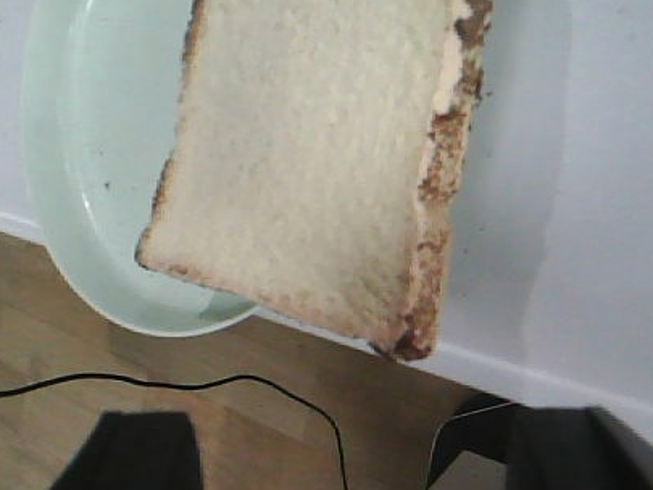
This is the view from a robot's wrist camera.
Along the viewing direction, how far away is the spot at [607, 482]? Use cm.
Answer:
9.2 cm
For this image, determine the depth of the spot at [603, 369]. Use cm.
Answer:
20.2 cm
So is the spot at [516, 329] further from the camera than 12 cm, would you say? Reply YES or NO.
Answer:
YES
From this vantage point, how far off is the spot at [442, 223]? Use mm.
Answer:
193 mm
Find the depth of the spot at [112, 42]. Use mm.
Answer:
324 mm
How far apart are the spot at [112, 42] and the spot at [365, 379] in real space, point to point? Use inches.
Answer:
36.3 in
